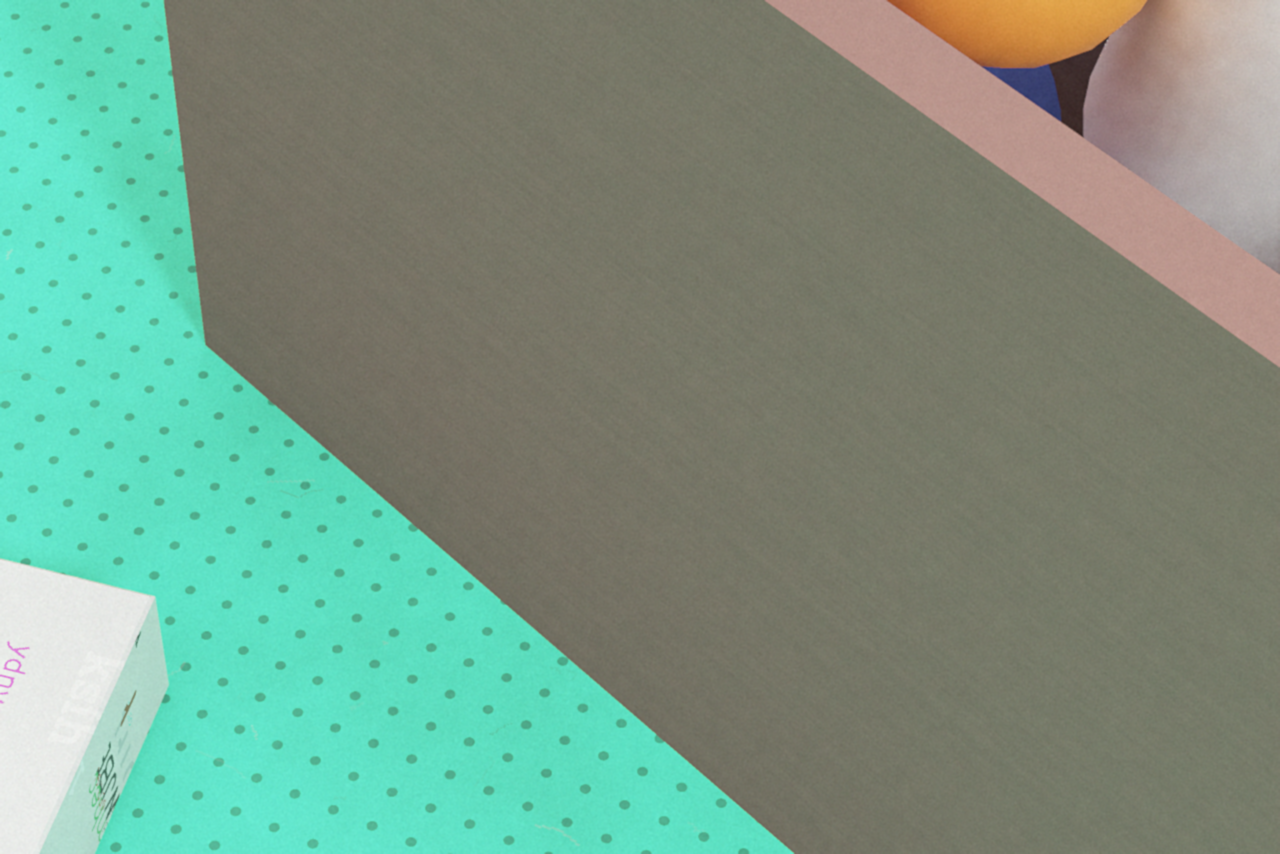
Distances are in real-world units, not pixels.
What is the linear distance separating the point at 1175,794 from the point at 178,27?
25.7cm

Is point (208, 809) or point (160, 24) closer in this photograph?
point (208, 809)

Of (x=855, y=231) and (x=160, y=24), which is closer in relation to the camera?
(x=855, y=231)

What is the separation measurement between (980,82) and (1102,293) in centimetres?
3.8

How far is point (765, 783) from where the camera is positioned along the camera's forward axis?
64.4cm

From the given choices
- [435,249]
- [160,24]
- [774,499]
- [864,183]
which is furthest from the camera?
[160,24]

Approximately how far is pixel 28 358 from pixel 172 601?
0.076m

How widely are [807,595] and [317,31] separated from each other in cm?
14.0

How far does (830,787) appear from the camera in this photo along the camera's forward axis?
0.624 meters

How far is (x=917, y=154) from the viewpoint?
19.08 inches

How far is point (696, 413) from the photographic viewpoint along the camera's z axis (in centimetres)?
58.0

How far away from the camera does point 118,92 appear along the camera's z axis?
0.779 m

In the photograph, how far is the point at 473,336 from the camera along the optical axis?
24.75 inches

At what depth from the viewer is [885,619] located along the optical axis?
0.571m

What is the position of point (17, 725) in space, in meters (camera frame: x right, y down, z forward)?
(-0.121, 0.058, 0.627)

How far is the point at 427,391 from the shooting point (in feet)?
2.159

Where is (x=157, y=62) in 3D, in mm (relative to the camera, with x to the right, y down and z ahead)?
(-117, -89, 786)

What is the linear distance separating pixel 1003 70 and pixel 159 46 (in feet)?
0.756

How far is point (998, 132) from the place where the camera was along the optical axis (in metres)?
0.476

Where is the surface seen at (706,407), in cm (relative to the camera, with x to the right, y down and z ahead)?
(1.2, -0.3, 57.6)

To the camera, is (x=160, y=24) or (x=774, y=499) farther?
(x=160, y=24)

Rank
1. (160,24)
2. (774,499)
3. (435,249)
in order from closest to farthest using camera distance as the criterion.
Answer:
(774,499)
(435,249)
(160,24)

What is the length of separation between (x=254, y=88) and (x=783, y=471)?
14.4 centimetres
